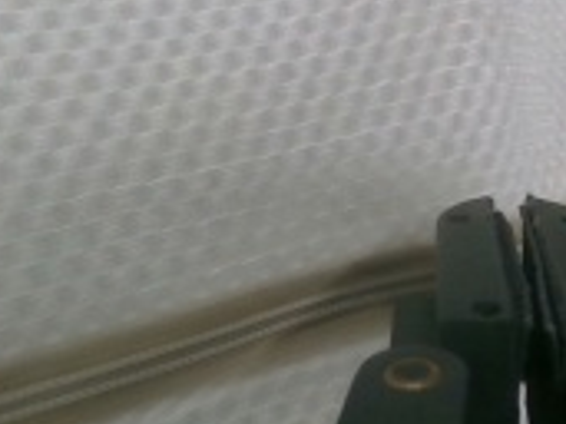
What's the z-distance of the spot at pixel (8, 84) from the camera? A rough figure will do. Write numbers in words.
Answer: one hundred fifteen millimetres
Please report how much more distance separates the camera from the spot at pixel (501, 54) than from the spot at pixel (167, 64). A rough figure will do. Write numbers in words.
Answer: twenty-four millimetres
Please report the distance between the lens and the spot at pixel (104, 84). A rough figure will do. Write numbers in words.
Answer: one hundred twenty millimetres
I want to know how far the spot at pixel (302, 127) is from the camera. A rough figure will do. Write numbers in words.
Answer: one hundred thirty-three millimetres
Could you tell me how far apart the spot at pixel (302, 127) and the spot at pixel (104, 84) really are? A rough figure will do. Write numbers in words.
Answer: thirty-four millimetres
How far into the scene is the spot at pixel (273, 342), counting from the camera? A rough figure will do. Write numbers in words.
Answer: one hundred thirty-five millimetres
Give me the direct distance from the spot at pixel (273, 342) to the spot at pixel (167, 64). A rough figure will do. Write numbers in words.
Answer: fifty-two millimetres
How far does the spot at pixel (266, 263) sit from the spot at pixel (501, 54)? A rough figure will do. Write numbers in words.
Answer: sixty-seven millimetres
